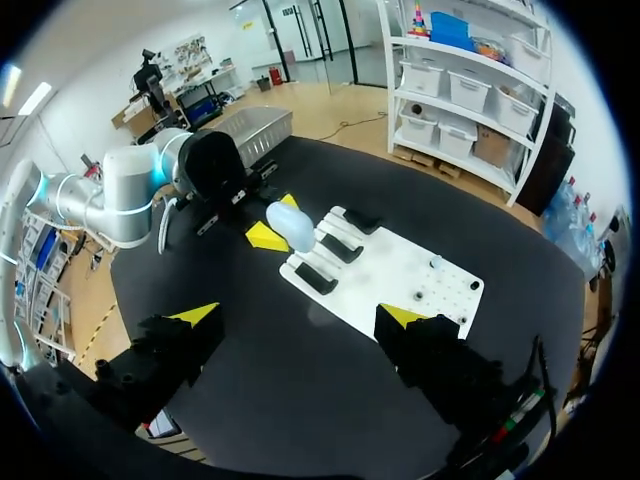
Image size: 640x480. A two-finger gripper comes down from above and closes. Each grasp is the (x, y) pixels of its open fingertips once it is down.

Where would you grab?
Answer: [[308, 295], [326, 273]]

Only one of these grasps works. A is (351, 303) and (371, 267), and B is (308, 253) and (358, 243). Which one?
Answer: B

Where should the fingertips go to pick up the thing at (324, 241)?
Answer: [[333, 264], [349, 243]]

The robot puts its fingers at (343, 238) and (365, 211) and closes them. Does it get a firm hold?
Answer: Yes

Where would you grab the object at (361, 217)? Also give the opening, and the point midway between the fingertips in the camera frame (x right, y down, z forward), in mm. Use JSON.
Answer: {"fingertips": [[343, 239], [366, 211]], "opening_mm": 70, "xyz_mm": [80, -14, 345]}

